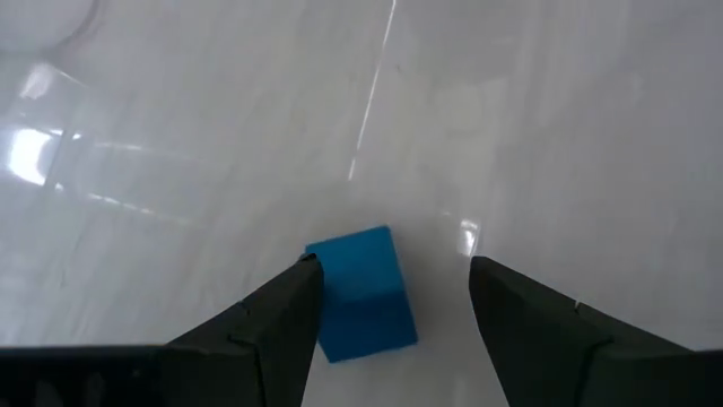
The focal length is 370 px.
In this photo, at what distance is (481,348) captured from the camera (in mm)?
117

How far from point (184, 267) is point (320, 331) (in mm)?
57

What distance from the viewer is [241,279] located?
0.13m

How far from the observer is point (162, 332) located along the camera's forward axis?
0.13 meters

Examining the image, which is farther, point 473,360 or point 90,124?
point 90,124

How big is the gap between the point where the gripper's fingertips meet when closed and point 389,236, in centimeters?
1.1

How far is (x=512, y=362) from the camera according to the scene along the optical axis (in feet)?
0.27

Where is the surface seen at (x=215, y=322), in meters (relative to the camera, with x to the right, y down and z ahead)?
(-0.027, 0.021, 0.065)

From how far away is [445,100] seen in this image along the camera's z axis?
0.425ft

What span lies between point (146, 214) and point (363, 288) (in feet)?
0.28

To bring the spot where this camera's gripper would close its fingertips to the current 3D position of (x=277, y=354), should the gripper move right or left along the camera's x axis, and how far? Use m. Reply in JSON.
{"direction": "left", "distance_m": 0.026}

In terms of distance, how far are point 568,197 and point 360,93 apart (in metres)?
0.08

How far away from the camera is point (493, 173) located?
0.408 feet

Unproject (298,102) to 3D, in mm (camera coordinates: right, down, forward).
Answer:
(-24, -38, 134)

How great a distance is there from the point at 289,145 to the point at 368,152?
2.9 cm

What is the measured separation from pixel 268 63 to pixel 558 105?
0.11 metres

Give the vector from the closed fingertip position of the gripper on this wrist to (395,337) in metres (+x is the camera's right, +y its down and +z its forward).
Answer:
(-0.001, 0.020, 0.001)

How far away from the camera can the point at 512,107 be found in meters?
0.13

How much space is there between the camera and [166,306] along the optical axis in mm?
128

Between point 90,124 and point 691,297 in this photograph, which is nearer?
point 691,297

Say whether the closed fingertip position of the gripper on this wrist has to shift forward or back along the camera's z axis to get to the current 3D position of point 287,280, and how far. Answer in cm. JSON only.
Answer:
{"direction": "back", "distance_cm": 2.5}

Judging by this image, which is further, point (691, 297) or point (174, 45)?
point (174, 45)

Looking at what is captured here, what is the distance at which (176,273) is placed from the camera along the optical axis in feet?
0.42

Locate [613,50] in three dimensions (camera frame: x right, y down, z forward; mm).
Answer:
(87, -55, 127)

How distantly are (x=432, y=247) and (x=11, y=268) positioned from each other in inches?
6.09
